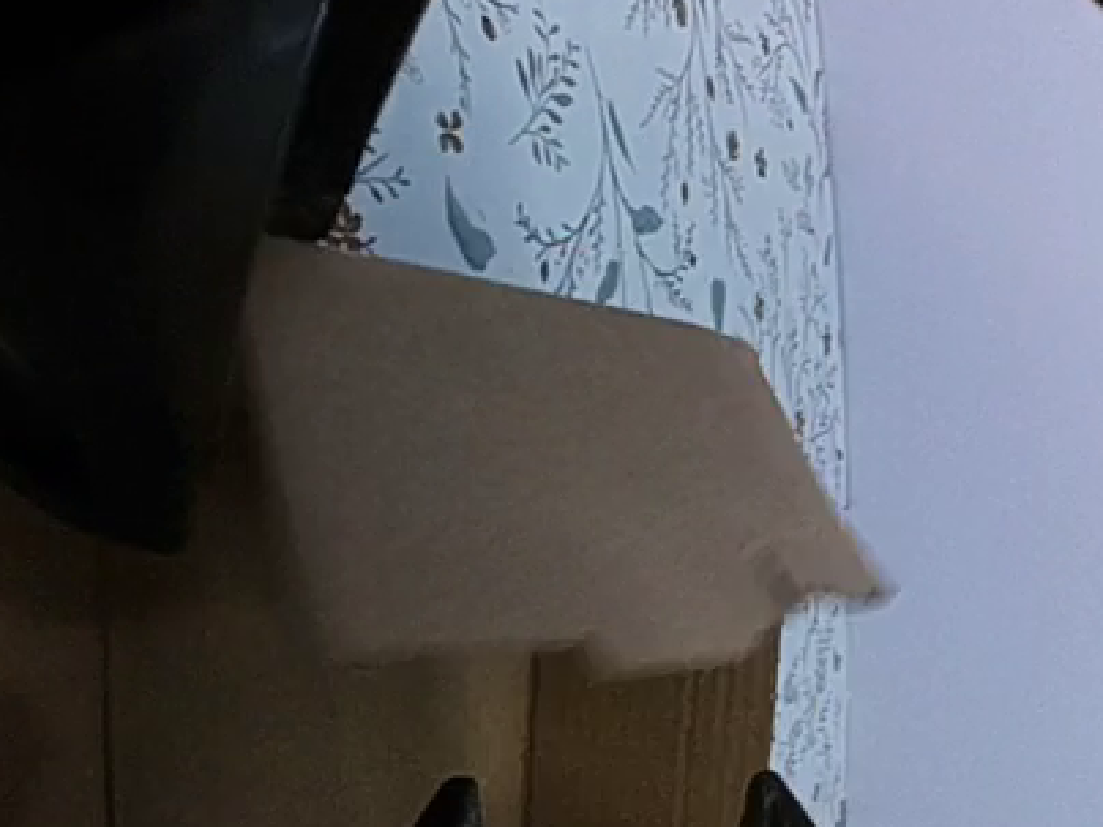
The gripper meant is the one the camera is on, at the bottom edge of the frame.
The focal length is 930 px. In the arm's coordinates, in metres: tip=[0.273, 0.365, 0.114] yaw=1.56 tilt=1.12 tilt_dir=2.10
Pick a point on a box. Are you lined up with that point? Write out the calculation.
Box: at (34, 762)
Where the gripper would land, going straight down: (99, 655)
Offset right in the picture ≈ -0.016 m
Offset up in the picture ≈ -0.017 m
Picture right, in the arm's axes = (cos(yaw), sin(yaw)) = (cos(1.56), sin(1.56)) = (0.011, 1.000)
Picture up, in the arm's axes = (-sin(yaw), cos(yaw)) = (-1.000, 0.011)
Move = offset right * picture right + offset up * picture up = -0.016 * (0.011, 1.000) + (-0.017) * (-1.000, 0.011) = (0.017, -0.016) m
New position = tip + move = (0.273, 0.365) + (0.017, -0.016) = (0.290, 0.349) m
Length of the move = sqrt(0.017^2 + (-0.016)^2) = 0.023 m
Lined up (within 0.02 m)? 0.023 >= 0.02, so no
